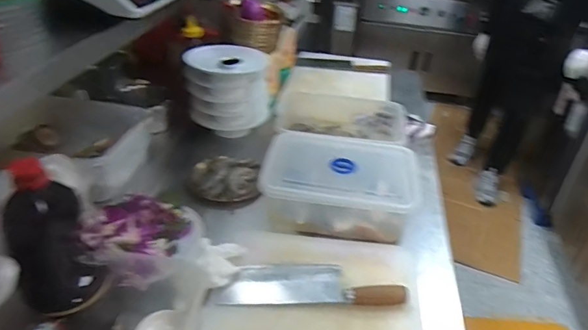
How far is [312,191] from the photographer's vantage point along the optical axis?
842mm

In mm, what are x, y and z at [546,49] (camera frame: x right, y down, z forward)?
(1155, -531, 1926)

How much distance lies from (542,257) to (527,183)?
38.2 centimetres

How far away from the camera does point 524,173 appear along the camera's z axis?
7.008 ft

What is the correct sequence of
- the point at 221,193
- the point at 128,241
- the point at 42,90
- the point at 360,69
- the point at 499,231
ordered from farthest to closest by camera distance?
the point at 499,231 > the point at 360,69 > the point at 221,193 > the point at 128,241 > the point at 42,90

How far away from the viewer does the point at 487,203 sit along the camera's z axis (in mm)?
2154

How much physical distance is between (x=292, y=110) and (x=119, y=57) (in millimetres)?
434

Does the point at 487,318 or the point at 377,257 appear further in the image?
the point at 487,318

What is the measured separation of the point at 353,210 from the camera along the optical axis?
0.840 meters

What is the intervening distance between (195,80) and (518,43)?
1.655 metres

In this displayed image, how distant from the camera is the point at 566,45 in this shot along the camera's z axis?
1.854m

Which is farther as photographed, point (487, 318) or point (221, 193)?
point (487, 318)

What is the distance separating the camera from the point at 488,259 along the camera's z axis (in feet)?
5.895

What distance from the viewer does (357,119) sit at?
115.7 cm

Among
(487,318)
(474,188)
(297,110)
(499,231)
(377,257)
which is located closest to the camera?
(377,257)

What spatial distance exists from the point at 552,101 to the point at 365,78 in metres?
1.179

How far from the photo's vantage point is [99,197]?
805mm

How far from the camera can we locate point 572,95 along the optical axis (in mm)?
1798

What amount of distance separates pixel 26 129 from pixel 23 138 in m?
0.017

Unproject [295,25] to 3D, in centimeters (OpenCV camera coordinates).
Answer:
(1.0, -44.5, 139.7)

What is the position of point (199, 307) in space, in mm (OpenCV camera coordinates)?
(-144, 221, 702)

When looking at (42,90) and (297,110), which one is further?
(297,110)

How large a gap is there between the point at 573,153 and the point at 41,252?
197.1cm
